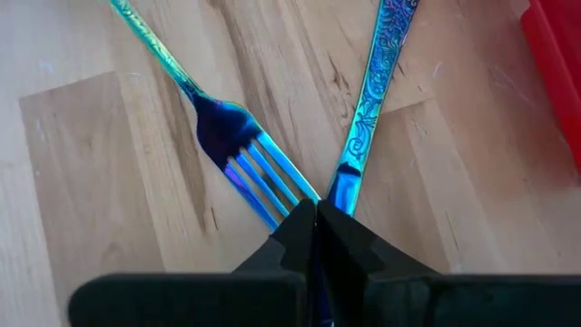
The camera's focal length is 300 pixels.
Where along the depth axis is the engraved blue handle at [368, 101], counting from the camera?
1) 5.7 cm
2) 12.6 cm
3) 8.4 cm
2) 12.6 cm
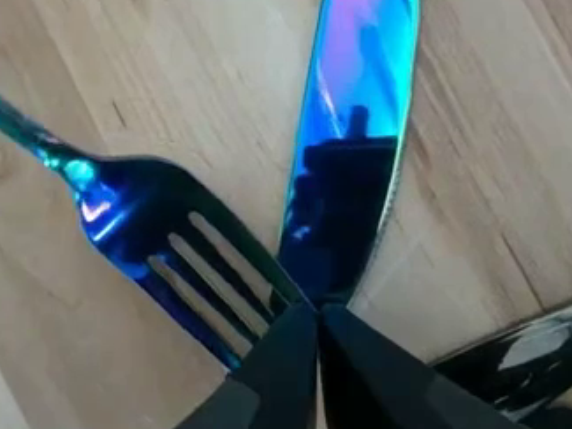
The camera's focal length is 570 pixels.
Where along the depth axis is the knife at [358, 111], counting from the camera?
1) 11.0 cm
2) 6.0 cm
1) 11.0 cm
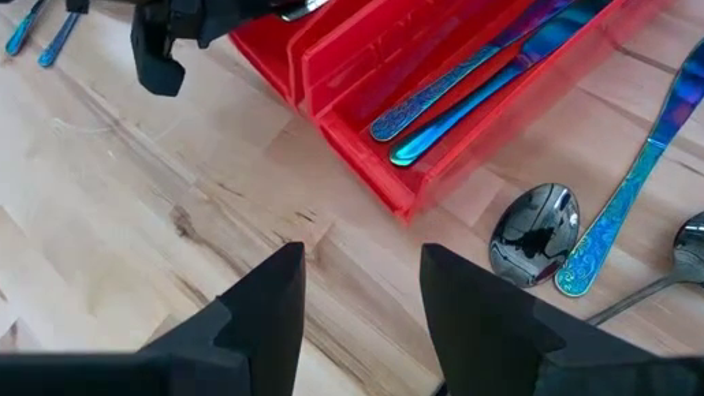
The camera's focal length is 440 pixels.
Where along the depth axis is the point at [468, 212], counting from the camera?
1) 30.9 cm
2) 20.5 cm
1) 30.9 cm
